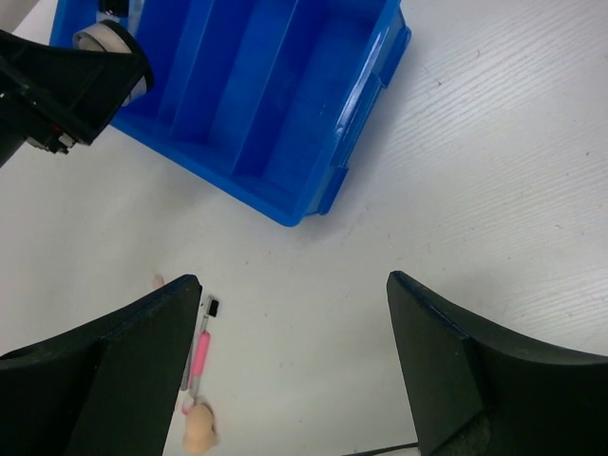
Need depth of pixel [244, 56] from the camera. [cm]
39.3

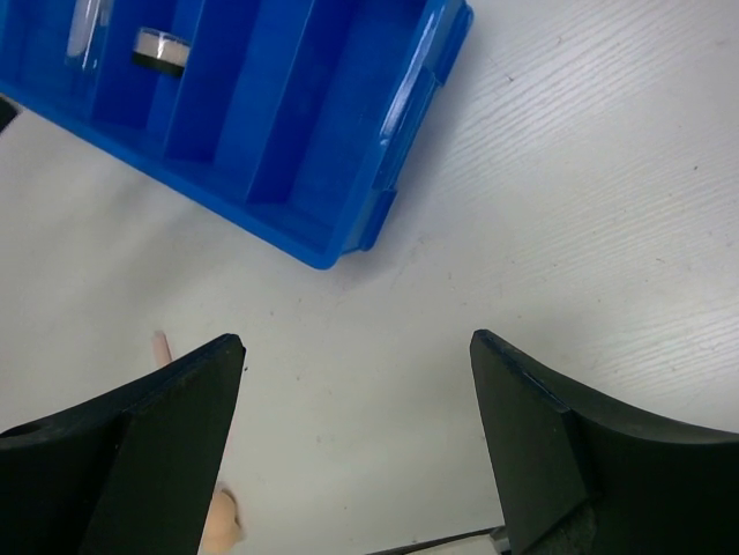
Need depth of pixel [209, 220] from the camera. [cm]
41.7

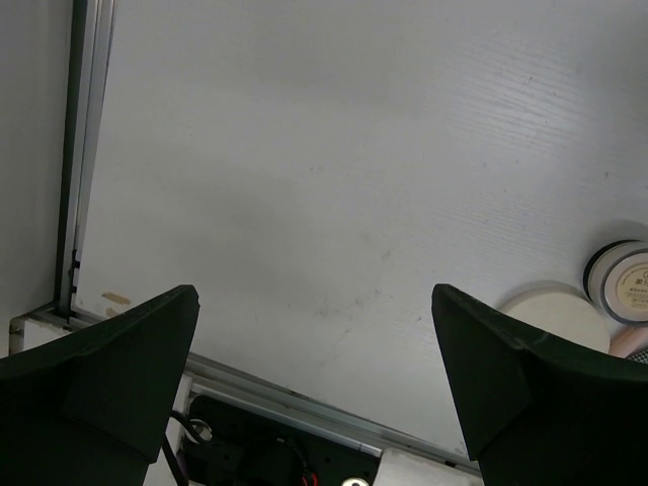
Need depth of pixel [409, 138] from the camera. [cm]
31.3

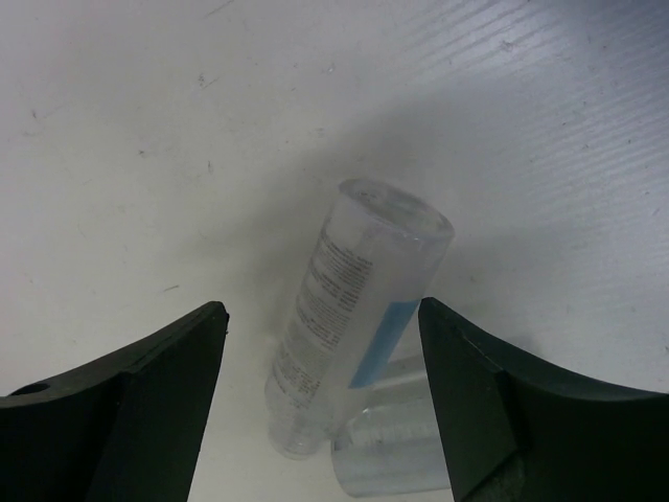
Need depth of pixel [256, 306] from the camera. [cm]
19.1

